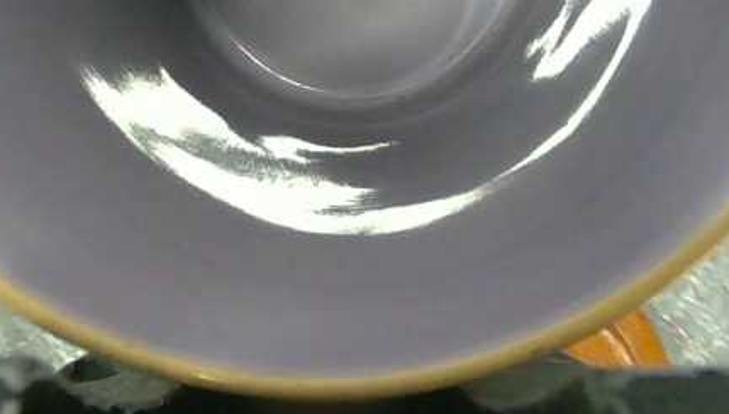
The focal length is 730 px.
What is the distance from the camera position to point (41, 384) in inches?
1.36

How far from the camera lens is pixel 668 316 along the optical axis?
0.24 metres

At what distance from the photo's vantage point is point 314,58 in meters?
0.14

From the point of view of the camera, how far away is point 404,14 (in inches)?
5.41

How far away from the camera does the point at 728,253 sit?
234mm
